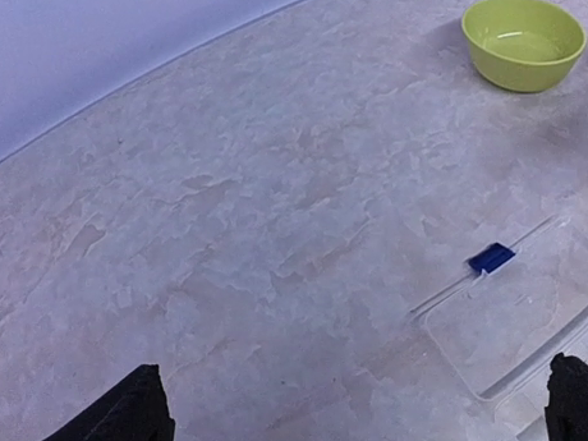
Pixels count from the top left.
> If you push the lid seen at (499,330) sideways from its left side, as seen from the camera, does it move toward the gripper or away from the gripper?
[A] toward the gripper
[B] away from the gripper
B
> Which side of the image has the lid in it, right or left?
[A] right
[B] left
A
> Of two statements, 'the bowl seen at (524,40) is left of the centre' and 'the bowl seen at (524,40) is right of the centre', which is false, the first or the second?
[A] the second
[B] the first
B
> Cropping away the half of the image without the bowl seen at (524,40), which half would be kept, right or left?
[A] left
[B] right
B
